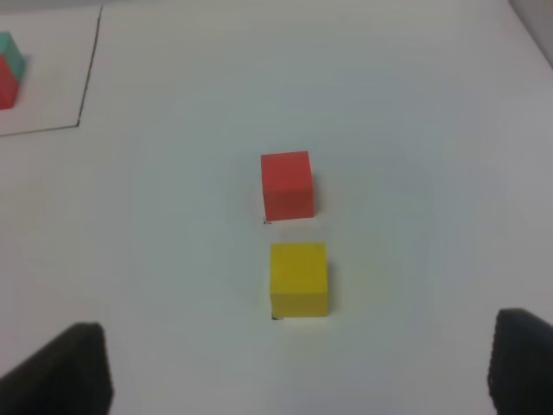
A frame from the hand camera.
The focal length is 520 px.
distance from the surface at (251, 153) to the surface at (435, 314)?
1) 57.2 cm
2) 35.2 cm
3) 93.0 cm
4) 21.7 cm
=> 4
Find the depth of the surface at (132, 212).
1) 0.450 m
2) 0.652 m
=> 1
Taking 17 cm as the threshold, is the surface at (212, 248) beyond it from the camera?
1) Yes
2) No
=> 1
